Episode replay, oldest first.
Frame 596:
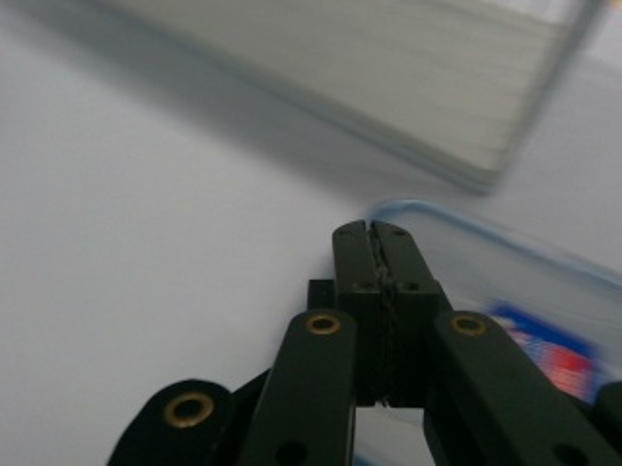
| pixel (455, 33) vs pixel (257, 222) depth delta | 0.059 m. |
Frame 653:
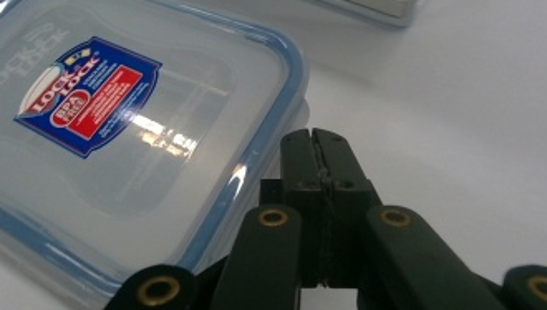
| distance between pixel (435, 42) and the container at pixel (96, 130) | 0.168 m. |
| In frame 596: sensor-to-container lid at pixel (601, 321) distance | 0.178 m. |
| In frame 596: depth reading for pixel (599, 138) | 0.232 m. |
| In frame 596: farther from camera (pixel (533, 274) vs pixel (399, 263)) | Pixel (533, 274). |
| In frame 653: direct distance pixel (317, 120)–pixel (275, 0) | 0.079 m. |
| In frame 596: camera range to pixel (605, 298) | 0.183 m. |
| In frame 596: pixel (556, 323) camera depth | 0.178 m. |
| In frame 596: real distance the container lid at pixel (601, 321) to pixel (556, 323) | 0.020 m. |
